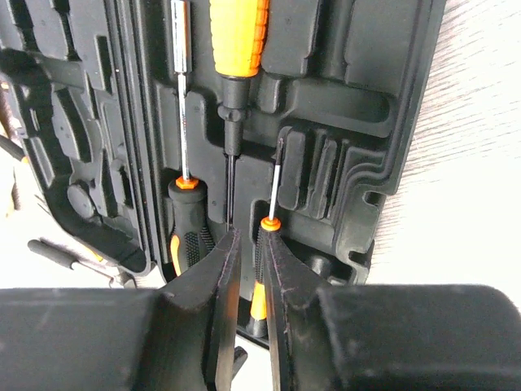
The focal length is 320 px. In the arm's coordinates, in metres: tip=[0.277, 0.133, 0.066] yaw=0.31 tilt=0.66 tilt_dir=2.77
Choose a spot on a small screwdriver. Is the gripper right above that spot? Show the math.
Small screwdriver: pixel (270, 224)
Where the gripper would land: (280, 210)
Gap right in the picture ≈ -0.006 m
Gap up in the picture ≈ -0.010 m
Picture right, in the arm's axes = (cos(yaw), sin(yaw)) = (cos(0.31), sin(0.31)) = (0.952, 0.305)
Picture up, in the arm's axes = (-sin(yaw), cos(yaw)) = (-0.305, 0.952)
Move = gap right · picture right + gap up · picture up = -0.006 · (0.952, 0.305) + (-0.010) · (-0.305, 0.952) = (-0.003, -0.011) m
Target = tip + move = (0.277, 0.133) + (-0.003, -0.011) = (0.274, 0.122) m
Distance to move = √((-0.003)² + (-0.011)²) = 0.011 m
Lined up (within 0.02 m)? 0.011 < 0.02, so yes
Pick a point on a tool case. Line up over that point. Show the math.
Tool case: pixel (82, 90)
Where the gripper would land: (280, 210)
Gap right in the picture ≈ -0.180 m
Gap up in the picture ≈ 0.047 m
Picture right, in the arm's axes = (cos(yaw), sin(yaw)) = (cos(0.31), sin(0.31)) = (0.952, 0.305)
Picture up, in the arm's axes = (-sin(yaw), cos(yaw)) = (-0.305, 0.952)
Move = gap right · picture right + gap up · picture up = -0.180 · (0.952, 0.305) + 0.047 · (-0.305, 0.952) = (-0.186, -0.010) m
Target = tip + move = (0.277, 0.133) + (-0.186, -0.010) = (0.091, 0.123) m
Distance to move = √((-0.186)² + (-0.010)²) = 0.186 m
Lined up before the move (within 0.02 m)? 0.186 ≥ 0.02, so no
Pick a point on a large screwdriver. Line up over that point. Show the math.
Large screwdriver: pixel (239, 20)
Where the gripper would land: (280, 210)
Gap right in the picture ≈ -0.018 m
Gap up in the picture ≈ 0.090 m
Picture right, in the arm's axes = (cos(yaw), sin(yaw)) = (cos(0.31), sin(0.31)) = (0.952, 0.305)
Picture up, in the arm's axes = (-sin(yaw), cos(yaw)) = (-0.305, 0.952)
Move = gap right · picture right + gap up · picture up = -0.018 · (0.952, 0.305) + 0.090 · (-0.305, 0.952) = (-0.045, 0.080) m
Target = tip + move = (0.277, 0.133) + (-0.045, 0.080) = (0.232, 0.213) m
Distance to move = √((-0.045)² + 0.080²) = 0.092 m
Lined up before the move (within 0.02 m)? 0.092 ≥ 0.02, so no
